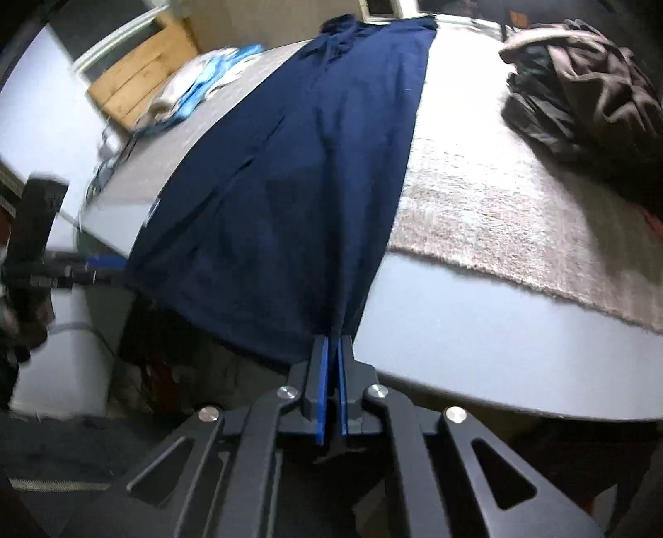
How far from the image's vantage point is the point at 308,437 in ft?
0.207

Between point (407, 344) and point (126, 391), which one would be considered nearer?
point (407, 344)

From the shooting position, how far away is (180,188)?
0.227 meters

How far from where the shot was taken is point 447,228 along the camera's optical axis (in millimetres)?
135

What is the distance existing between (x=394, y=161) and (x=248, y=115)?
0.693 feet

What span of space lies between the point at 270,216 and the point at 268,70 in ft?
1.478

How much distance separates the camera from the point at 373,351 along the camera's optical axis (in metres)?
0.120

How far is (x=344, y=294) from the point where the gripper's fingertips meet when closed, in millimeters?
28

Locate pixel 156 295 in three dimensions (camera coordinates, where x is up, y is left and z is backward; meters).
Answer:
(-0.015, 0.144, -0.174)

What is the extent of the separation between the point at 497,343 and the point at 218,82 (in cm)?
68.0

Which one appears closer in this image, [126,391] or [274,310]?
[274,310]

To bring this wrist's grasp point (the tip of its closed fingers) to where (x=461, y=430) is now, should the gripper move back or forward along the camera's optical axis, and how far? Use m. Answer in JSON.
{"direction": "back", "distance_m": 0.073}

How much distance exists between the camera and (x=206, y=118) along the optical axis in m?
0.350

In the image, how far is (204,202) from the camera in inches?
7.94

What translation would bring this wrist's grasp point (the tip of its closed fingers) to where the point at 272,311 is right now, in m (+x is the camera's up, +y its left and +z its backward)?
(0.016, 0.035, -0.014)

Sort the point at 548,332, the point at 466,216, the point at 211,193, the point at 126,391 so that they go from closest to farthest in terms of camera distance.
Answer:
the point at 548,332, the point at 466,216, the point at 211,193, the point at 126,391

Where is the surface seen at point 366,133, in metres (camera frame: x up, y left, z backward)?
(0.122, -0.029, -0.190)

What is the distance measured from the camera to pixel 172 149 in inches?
13.30

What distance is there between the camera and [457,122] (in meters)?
0.173

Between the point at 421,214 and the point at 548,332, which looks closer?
the point at 548,332

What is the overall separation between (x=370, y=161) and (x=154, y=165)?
15.66 inches

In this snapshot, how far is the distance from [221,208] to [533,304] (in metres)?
0.225

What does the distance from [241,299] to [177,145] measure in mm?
367

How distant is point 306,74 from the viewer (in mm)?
277

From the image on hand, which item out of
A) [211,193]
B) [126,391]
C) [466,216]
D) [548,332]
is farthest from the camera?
[126,391]

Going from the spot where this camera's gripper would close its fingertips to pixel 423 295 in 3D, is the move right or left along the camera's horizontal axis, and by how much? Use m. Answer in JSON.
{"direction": "right", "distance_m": 0.045}

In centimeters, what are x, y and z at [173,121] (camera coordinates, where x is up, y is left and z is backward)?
(34.5, 35.3, -40.7)
